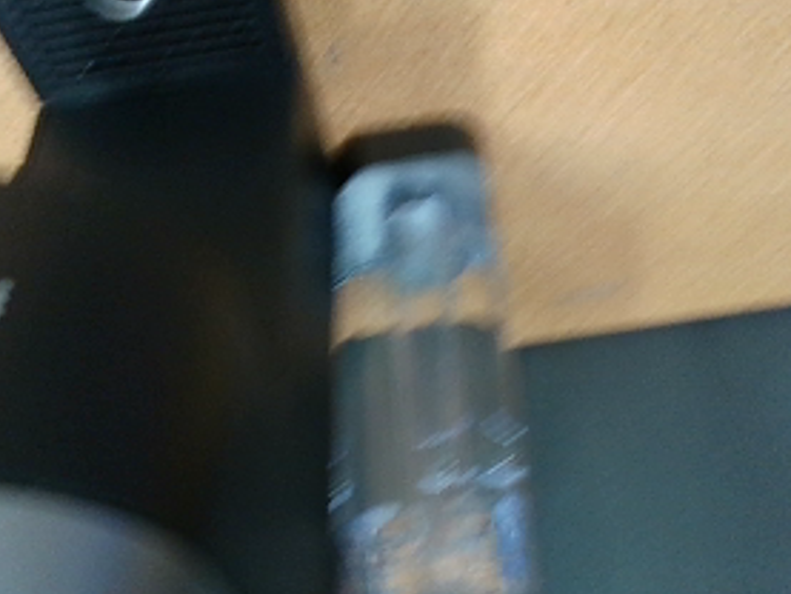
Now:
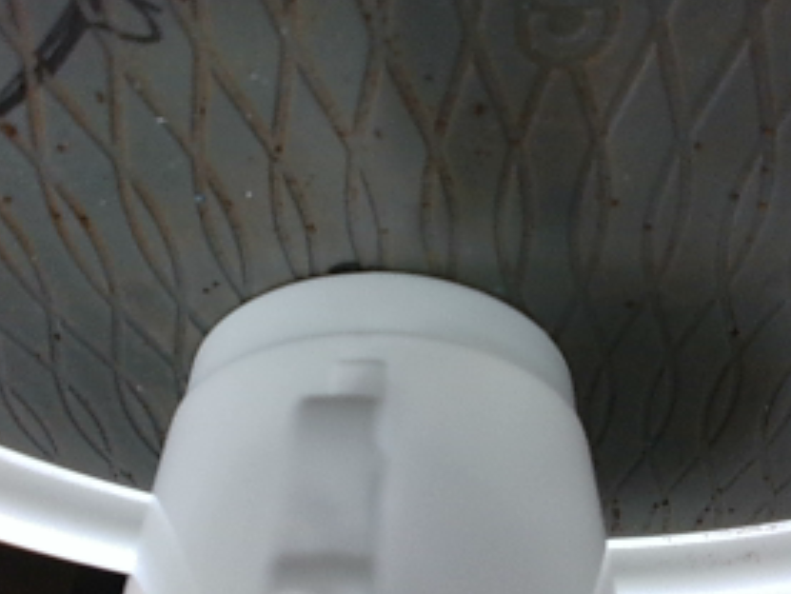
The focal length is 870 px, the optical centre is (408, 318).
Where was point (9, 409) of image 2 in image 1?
out of view
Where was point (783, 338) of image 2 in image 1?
out of view
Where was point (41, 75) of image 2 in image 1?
out of view
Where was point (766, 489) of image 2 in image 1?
out of view
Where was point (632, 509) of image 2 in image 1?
out of view
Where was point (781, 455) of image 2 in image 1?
out of view
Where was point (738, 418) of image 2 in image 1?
out of view
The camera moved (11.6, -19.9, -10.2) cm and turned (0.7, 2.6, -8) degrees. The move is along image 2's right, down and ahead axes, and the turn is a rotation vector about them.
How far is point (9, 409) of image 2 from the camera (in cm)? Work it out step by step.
Same point in image 1: out of view, so can't triangulate
Estimated depth: about 15.3 cm
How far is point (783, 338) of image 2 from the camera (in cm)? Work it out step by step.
Same point in image 1: out of view, so can't triangulate
Estimated depth: about 13.3 cm
